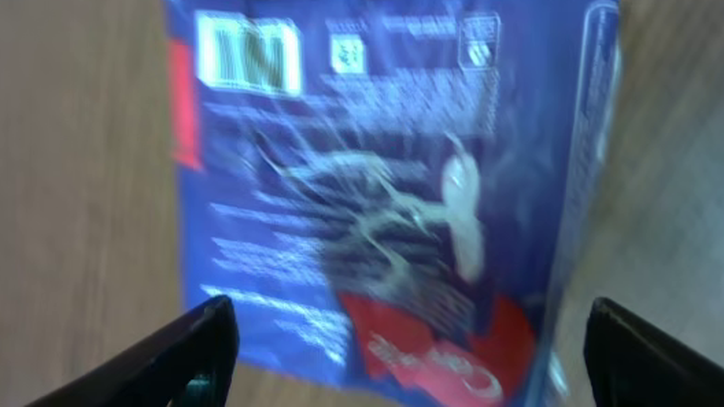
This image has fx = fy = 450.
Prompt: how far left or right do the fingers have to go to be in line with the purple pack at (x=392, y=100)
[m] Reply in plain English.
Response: The sideways correction needed to align the end effector with the purple pack at (x=392, y=100) is 0.004 m left.

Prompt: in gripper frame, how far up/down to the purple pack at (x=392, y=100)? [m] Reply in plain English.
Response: For the arm to point straight at the purple pack at (x=392, y=100), its up/down shift in the gripper frame is 0.038 m up.

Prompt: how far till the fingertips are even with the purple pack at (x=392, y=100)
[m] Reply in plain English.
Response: The axial distance from the jaws to the purple pack at (x=392, y=100) is 0.034 m.

